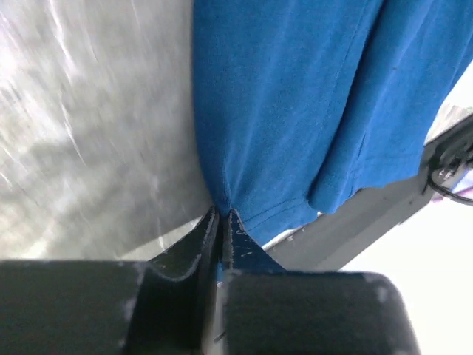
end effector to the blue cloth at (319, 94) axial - 2.0 inches
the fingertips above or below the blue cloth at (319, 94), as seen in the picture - below
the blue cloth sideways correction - right by 2.0 inches
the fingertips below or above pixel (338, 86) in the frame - below
